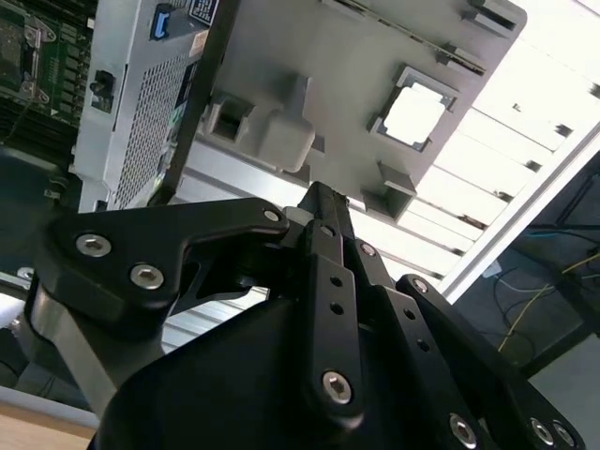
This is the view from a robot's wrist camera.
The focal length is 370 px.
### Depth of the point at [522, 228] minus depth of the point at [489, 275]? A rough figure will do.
approx. -105 cm

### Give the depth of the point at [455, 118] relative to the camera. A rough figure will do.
approx. 34 cm

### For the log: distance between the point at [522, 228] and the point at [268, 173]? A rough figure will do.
approx. 28 cm

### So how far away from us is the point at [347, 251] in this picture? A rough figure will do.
approx. 13 cm

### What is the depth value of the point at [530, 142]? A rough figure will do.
approx. 35 cm

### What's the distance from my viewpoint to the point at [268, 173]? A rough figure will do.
approx. 38 cm

